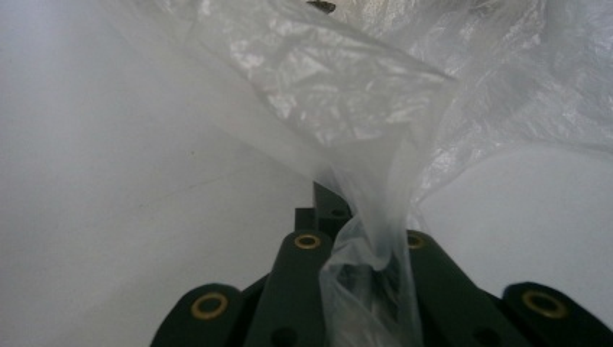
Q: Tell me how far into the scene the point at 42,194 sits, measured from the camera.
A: 11.4 centimeters.
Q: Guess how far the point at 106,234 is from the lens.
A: 10.6 centimeters.
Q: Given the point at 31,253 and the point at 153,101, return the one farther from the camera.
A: The point at 153,101.
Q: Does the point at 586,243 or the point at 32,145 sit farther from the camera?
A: The point at 32,145.
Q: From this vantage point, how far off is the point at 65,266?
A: 10.0 centimeters.
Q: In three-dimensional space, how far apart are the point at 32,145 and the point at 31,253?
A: 4.8 centimeters.
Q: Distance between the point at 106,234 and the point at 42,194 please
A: 3.3 centimeters.
